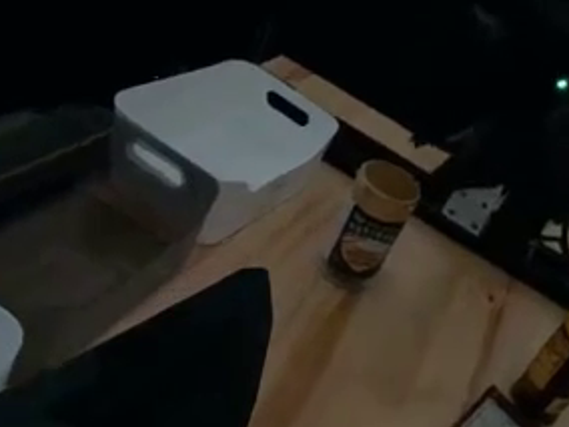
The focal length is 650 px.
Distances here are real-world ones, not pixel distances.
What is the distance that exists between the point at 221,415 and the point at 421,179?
0.720 metres

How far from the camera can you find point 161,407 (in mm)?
74

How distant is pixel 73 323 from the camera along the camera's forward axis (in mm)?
482

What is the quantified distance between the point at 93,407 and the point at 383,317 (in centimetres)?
54.7

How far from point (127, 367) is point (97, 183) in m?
0.563

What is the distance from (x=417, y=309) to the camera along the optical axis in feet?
2.035

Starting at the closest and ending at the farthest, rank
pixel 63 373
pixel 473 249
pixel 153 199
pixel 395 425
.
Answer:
pixel 63 373 → pixel 395 425 → pixel 153 199 → pixel 473 249

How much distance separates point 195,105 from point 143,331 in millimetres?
561

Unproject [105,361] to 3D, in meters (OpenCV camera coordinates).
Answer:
(-0.019, 0.016, 0.077)

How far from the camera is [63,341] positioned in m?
0.478

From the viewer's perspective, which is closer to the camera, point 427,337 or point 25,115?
point 427,337

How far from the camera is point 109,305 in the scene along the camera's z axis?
0.501 m

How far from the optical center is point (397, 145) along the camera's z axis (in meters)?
0.848

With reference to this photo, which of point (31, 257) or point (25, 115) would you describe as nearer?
point (31, 257)

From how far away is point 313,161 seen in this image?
2.206 ft

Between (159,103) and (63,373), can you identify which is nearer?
(63,373)

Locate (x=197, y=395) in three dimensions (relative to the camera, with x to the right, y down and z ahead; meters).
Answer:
(-0.010, 0.022, 0.082)

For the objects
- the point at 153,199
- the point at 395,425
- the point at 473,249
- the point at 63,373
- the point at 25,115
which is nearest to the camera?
the point at 63,373

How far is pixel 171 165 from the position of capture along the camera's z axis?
21.86 inches

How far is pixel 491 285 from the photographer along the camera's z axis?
2.245 ft

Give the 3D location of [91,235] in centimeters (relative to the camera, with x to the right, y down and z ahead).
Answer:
(-15.2, 1.7, 57.1)

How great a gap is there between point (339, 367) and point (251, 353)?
0.454 m

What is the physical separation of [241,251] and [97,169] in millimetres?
149
